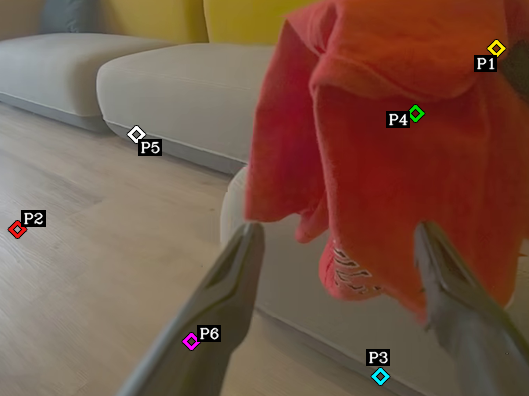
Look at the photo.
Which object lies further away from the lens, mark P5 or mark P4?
mark P5
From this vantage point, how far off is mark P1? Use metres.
0.132 m
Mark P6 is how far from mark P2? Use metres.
1.369 m
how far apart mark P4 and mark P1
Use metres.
0.042 m
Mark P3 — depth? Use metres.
0.564 m
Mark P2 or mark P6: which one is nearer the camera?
mark P6
